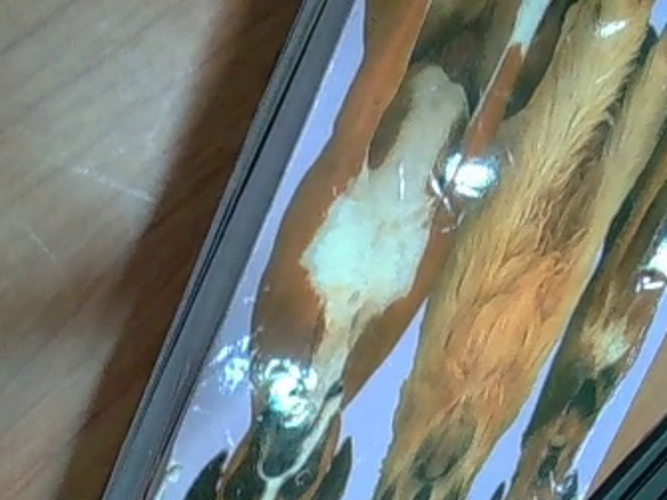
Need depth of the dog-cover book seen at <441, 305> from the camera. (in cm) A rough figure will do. About 14 cm.
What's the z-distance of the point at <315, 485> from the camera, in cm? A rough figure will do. About 13 cm from the camera.
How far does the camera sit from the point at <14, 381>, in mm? It's 98 mm away.
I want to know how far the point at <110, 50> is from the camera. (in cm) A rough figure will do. Around 9 cm.
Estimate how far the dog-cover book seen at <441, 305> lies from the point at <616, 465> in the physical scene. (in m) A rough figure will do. It's about 0.15 m.
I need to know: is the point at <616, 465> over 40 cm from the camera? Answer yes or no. No
